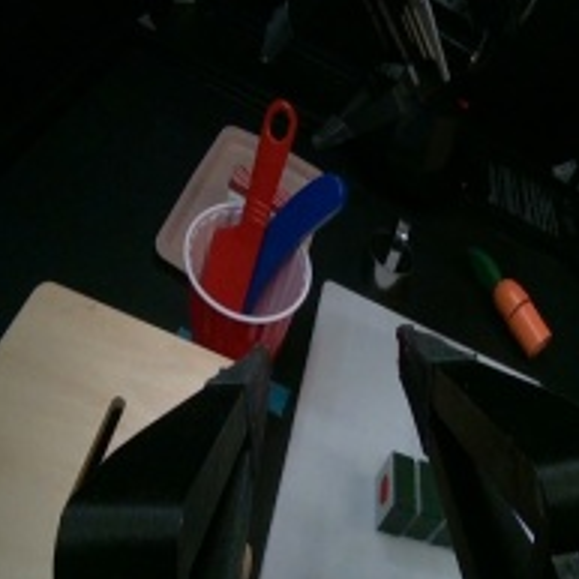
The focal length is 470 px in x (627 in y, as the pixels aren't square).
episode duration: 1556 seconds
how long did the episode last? the episode lasted 1556 seconds.
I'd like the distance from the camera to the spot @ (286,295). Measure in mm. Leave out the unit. 373
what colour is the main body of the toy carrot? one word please orange
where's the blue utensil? it's in the cup with the white rim, next to another utensil.
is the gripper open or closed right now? it's open
